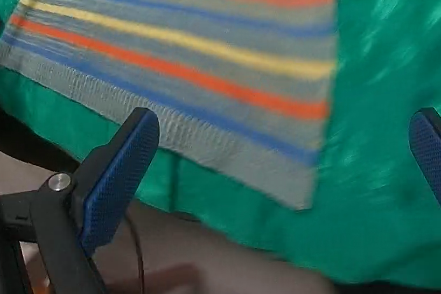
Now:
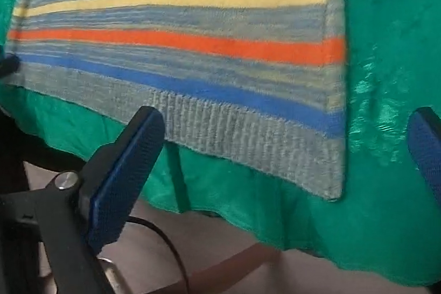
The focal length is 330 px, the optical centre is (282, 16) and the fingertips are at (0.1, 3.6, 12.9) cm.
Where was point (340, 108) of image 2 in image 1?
[317, 149]
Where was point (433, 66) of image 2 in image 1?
[386, 132]
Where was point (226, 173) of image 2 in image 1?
[216, 184]
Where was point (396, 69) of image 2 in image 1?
[360, 130]
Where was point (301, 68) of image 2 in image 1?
[294, 118]
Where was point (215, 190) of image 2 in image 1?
[202, 196]
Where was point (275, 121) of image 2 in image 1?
[267, 151]
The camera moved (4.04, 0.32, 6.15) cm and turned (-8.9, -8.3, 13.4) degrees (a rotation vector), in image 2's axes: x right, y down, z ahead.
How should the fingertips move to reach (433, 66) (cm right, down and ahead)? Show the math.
Match in image 1: (386, 132)
Lens distortion: too large to triangulate
Depth: about 12.4 cm
Right of the camera: about 6.2 cm
Down from the camera: about 2.0 cm
Offset = (right, down, depth) - fingertips = (6.2, 2.0, 12.4) - (0.1, 3.6, 12.9) = (6.1, -1.6, -0.5) cm
Between the fingers? no
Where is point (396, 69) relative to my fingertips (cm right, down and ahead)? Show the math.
Match in image 1: (360, 130)
Lens distortion: too large to triangulate
Depth: about 13.2 cm
Right of the camera: about 4.8 cm
Down from the camera: about 2.2 cm
Offset = (right, down, depth) - fingertips = (4.8, 2.2, 13.2) - (0.1, 3.6, 12.9) = (4.7, -1.4, 0.3) cm
Between the fingers? maybe
